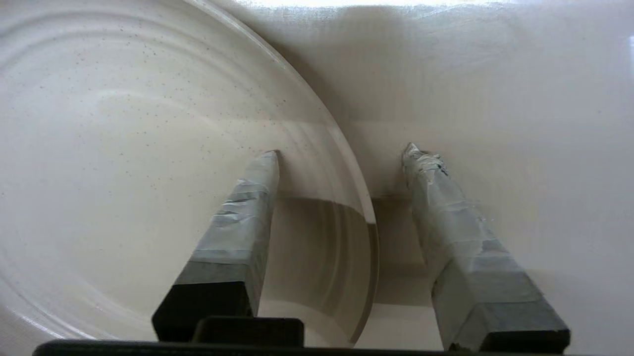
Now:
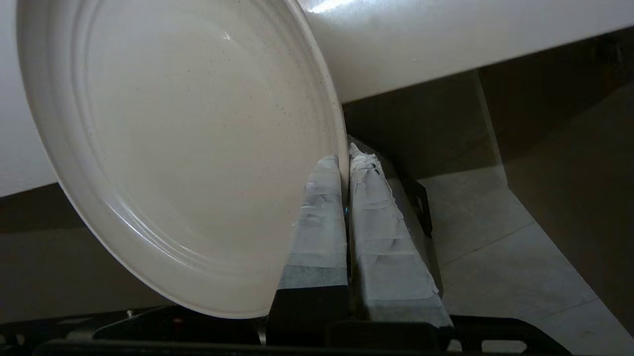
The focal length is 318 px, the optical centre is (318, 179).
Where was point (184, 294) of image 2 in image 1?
out of view
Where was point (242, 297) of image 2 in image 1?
out of view
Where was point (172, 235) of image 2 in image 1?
out of view
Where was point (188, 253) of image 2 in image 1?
out of view
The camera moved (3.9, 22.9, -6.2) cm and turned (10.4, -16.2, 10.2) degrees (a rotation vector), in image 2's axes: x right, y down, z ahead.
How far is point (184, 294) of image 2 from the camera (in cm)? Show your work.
Match in image 1: out of view, so can't triangulate
Depth ≈ 18.7 cm
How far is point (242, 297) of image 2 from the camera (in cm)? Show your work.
Match in image 1: out of view, so can't triangulate
Depth ≈ 17.6 cm
